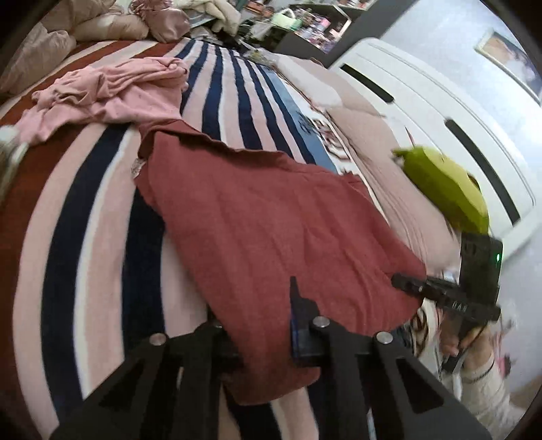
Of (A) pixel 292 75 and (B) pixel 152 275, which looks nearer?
(B) pixel 152 275

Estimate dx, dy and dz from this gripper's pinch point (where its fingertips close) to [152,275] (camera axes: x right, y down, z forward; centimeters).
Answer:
(-9.1, 0.0, 0.8)

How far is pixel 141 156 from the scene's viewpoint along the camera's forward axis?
0.169 metres

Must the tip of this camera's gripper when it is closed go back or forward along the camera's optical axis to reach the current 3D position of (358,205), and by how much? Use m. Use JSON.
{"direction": "forward", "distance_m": 0.155}

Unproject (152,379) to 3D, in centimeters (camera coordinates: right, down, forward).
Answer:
(-3.6, 4.6, 4.3)

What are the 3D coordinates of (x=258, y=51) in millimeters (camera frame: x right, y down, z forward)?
(-67, -941, 796)

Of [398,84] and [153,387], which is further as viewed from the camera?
[398,84]

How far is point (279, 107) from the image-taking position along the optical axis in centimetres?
51.8

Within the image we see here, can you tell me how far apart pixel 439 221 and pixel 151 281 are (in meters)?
0.622

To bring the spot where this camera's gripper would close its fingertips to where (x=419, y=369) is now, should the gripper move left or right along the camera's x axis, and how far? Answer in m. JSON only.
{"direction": "right", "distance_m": 0.050}

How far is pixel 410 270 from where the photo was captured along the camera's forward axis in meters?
0.227

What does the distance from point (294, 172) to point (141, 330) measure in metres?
0.251

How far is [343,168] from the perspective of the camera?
47.2 cm

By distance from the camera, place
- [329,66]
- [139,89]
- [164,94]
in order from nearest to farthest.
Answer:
1. [139,89]
2. [164,94]
3. [329,66]

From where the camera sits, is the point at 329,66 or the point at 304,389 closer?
the point at 304,389

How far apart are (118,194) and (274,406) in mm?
229

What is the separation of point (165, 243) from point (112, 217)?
55 mm

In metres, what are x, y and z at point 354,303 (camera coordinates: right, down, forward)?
(0.070, 0.063, 0.158)

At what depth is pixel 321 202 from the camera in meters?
0.266

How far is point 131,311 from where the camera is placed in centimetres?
11.4

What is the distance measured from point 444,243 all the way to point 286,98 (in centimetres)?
66.1

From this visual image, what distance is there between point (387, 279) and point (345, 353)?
18.9cm

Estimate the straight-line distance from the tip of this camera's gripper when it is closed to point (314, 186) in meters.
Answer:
0.187

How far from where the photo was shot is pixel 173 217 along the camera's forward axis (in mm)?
118

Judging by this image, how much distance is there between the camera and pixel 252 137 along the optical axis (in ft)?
1.116

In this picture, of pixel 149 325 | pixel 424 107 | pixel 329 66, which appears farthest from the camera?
pixel 329 66

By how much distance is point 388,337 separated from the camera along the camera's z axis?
0.214 feet
